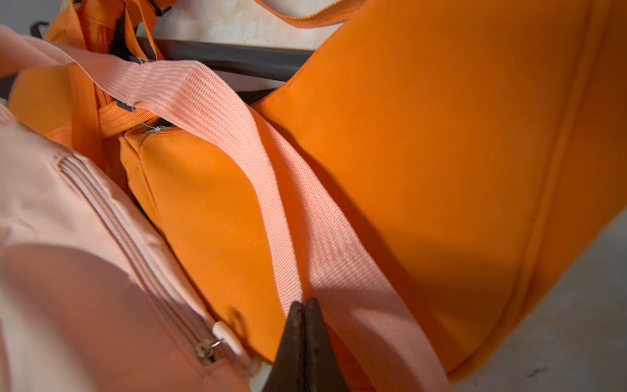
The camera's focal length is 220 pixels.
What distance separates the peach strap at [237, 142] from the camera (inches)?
about 5.4 inches
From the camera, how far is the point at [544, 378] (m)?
about 0.097 meters
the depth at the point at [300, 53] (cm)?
about 15.5 centimeters
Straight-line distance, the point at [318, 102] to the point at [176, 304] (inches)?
about 6.2 inches
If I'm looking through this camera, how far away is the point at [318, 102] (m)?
about 0.122 meters
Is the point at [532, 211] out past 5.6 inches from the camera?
no
